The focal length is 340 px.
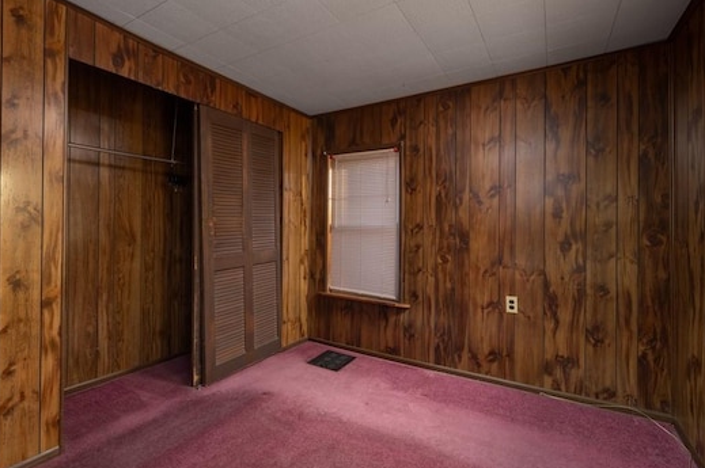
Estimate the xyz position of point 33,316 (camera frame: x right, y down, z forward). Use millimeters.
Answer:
(-1693, 437, 1707)

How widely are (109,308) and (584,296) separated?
378 cm

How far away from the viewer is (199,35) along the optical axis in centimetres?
213

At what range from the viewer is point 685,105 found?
2166 millimetres

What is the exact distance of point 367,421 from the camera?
7.65 ft

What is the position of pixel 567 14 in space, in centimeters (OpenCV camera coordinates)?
(122, -127, 202)

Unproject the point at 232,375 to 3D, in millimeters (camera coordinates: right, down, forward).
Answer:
(-1036, 1203, 2902)

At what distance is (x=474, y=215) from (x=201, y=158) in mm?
2301

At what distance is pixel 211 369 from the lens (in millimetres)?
2706

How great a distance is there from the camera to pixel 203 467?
1.81m

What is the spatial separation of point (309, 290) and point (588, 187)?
2720mm

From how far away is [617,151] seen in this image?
2535 millimetres

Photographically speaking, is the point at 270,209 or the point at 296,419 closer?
the point at 296,419

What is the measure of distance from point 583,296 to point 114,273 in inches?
148

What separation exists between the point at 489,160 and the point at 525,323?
52.5 inches

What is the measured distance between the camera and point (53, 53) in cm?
174

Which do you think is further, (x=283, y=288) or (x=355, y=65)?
(x=283, y=288)

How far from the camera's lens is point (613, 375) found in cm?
258

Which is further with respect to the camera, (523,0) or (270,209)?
(270,209)

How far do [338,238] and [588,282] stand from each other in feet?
7.14

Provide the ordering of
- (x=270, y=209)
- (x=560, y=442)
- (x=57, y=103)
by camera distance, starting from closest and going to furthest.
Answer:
(x=57, y=103) < (x=560, y=442) < (x=270, y=209)

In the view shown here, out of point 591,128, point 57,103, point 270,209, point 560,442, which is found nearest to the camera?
point 57,103

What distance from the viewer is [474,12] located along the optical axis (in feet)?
6.52
